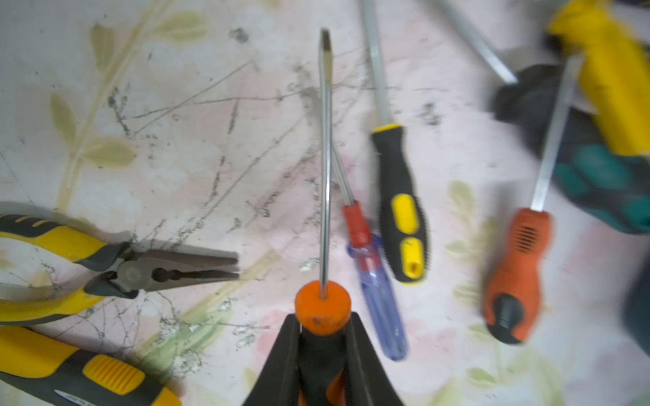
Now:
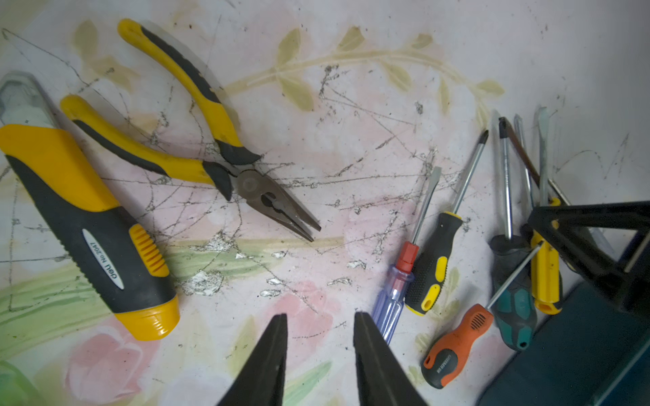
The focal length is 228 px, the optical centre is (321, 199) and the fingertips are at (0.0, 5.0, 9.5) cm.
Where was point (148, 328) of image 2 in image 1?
out of view
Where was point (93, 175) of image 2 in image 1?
[41, 344]
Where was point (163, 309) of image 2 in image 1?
out of view
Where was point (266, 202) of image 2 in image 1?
[160, 278]
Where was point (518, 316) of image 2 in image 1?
[606, 190]
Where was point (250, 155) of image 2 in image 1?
[112, 250]
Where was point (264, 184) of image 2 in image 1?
[143, 266]
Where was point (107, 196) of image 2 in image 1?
[57, 353]
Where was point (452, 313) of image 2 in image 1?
[493, 237]
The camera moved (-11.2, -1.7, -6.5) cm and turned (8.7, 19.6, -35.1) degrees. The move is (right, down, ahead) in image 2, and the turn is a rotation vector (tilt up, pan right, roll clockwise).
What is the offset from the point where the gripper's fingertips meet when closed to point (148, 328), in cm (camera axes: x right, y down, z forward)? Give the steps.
Match in image 1: out of view, so can't triangulate
Depth by eye ≈ 14.0 cm
Right of the camera ≈ -10.7 cm
Down from the camera ≈ 7.5 cm
From the fingertips = (right, down, depth) − fingertips = (-10.7, 7.5, 14.0) − (0.0, 5.0, 9.5) = (-10.7, 2.5, 4.5) cm
Would closing now pinch that exact spot? no
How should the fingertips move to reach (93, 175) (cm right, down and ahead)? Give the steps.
Match in image 1: (41, 344)
Lens distortion: small
Corrected for the turn = (41, 344) rotated by (-8.7, -19.6, 35.1) degrees = (-508, 115)
Disparity in x = -508 − 93 = -601 px
Pixels from centre = -508 − 321 = -829 px
Depth = (focal length × move right − pixels from centre × move ahead) ÷ disparity = (228 × (-11.2) − (-829) × (-6.5)) ÷ (-601) = (-2553.6 − 5388.5) ÷ (-601) = -7942.1 ÷ (-601) = 13.2 cm
Right of the camera = (x − centre x) × depth ÷ focal length = (93 − 321) × 13.2 ÷ 228 = -13.2 cm
Down from the camera = (y − centre y) × depth ÷ focal length = (175 − 199) × 13.2 ÷ 228 = -1.4 cm
From the fingertips = (right, down, depth) − fingertips = (-13.2, -1.4, 13.2) − (0.0, 5.0, 9.5) = (-13.2, -6.4, 3.7) cm
Would closing now pinch that exact spot? no
